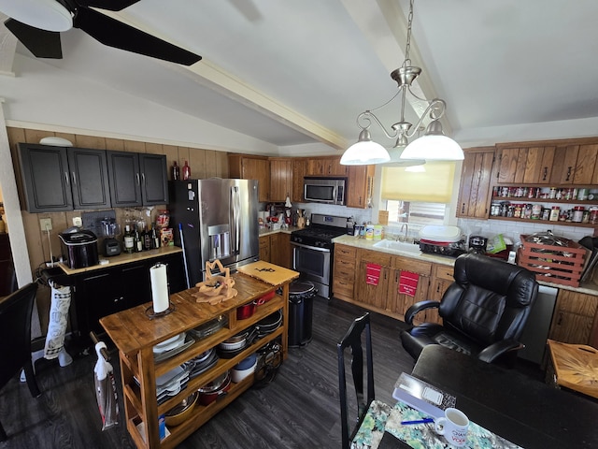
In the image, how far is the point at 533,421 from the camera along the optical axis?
1140mm

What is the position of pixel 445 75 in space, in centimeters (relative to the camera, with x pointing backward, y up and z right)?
(-196, 117, 115)

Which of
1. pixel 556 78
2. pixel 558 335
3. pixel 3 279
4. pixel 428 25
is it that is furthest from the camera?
pixel 3 279

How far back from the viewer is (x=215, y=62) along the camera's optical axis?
2.20 meters

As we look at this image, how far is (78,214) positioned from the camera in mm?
2824

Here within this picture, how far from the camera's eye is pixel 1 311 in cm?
166

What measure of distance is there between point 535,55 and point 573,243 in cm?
186

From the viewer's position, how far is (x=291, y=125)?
3.14 m

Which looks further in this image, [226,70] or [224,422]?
[226,70]

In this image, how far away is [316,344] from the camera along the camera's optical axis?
2.79 m

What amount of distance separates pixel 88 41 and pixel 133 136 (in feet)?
3.86

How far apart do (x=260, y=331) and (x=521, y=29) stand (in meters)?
2.81

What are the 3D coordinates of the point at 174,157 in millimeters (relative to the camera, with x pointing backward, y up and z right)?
(-3557, 954, -1781)

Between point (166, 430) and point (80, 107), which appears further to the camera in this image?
point (80, 107)

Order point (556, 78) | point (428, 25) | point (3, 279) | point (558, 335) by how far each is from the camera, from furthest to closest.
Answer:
1. point (3, 279)
2. point (558, 335)
3. point (556, 78)
4. point (428, 25)

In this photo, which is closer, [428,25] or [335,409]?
[428,25]

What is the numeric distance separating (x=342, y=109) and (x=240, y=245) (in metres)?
2.21

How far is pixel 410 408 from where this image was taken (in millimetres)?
1207

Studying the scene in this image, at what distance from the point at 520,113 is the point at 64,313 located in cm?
474

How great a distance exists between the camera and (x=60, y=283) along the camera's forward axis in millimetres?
2445

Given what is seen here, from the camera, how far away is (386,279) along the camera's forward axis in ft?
10.9

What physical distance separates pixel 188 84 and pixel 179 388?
280cm

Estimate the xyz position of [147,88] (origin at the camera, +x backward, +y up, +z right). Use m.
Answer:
(-2.85, 1.56, -1.74)
